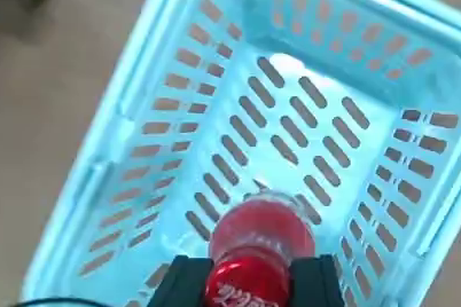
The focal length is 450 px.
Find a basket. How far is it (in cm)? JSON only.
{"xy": [284, 69], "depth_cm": 44.5}
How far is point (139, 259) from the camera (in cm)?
41.0
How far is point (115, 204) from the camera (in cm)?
32.2
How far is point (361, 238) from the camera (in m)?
0.376
